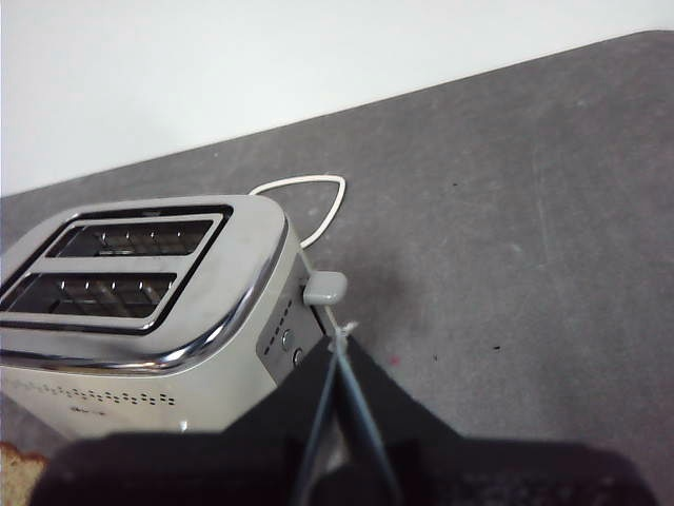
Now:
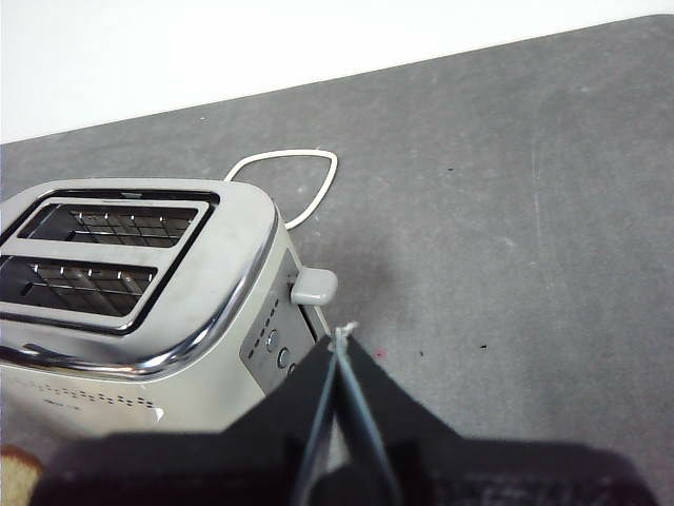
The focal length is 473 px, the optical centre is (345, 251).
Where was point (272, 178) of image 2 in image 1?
[283, 204]
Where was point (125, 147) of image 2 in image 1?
[144, 185]
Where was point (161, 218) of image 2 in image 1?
[179, 234]
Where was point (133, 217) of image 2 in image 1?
[153, 235]
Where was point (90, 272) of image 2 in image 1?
[113, 285]
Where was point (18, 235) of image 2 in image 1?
[46, 255]
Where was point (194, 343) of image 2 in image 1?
[211, 337]
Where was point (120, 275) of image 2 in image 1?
[142, 286]
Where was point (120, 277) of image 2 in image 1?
[142, 288]
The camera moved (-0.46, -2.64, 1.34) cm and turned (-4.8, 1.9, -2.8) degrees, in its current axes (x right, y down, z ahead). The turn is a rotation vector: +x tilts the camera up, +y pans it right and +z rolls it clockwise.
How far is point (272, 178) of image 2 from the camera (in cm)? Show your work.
Match in image 1: (283, 204)
Lens distortion: small
Without the rotation = (283, 204) rotated by (4.8, -1.9, 2.8) degrees = (270, 160)
Shift in y = 160 − 178 = -18 px
Pixels from centre = 160 − 251 = -91 px
Depth = (focal length × move down − pixels from centre × move ahead) / shift = (473 × (-2.64) − (-91) × 1.34) / (-18) = (-1248.72 − (-121.94)) / (-18) = -1126.78 / (-18) = 62.6 cm
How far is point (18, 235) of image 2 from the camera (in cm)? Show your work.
Match in image 1: (46, 255)
Lens distortion: small
Without the rotation = (46, 255) rotated by (4.8, -1.9, 2.8) degrees = (23, 200)
Shift in y = 200 − 235 = -35 px
Pixels from centre = 200 − 251 = -51 px
Depth = (focal length × move down − pixels from centre × move ahead) / shift = (473 × (-2.64) − (-51) × 1.34) / (-35) = (-1248.72 − (-68.34)) / (-35) = -1180.38 / (-35) = 33.7 cm
